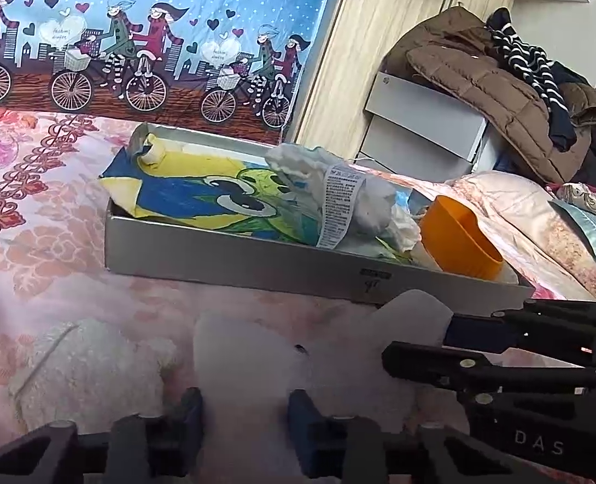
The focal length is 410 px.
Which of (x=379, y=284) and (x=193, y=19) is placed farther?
(x=193, y=19)

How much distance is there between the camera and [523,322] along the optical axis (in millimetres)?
183

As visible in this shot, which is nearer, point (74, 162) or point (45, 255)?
point (45, 255)

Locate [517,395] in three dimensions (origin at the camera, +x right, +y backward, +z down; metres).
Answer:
(0.081, -0.124, 0.051)

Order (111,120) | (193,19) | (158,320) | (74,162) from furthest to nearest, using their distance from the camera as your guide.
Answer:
(193,19) > (111,120) > (74,162) > (158,320)

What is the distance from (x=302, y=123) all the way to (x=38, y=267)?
3.428 ft

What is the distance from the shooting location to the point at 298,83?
1086mm

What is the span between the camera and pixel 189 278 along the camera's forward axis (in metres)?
0.24

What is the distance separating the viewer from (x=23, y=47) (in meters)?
0.68

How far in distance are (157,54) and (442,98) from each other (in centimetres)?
68.8

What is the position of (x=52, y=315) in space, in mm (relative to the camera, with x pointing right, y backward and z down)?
(-119, -171, 33)

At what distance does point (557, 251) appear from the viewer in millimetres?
722

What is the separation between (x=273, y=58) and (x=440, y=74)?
0.43 m

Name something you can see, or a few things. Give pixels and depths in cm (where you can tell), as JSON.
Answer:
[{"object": "yellow-blue printed cloth", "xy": [187, 193], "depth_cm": 36.9}, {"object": "grey shallow box", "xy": [231, 264], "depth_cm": 24.2}, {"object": "pale pinkish-white soft cloth", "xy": [258, 356]}]

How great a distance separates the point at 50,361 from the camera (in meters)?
0.13

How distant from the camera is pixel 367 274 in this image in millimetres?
271

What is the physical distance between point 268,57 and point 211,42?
0.16 m

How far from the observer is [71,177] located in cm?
30.9
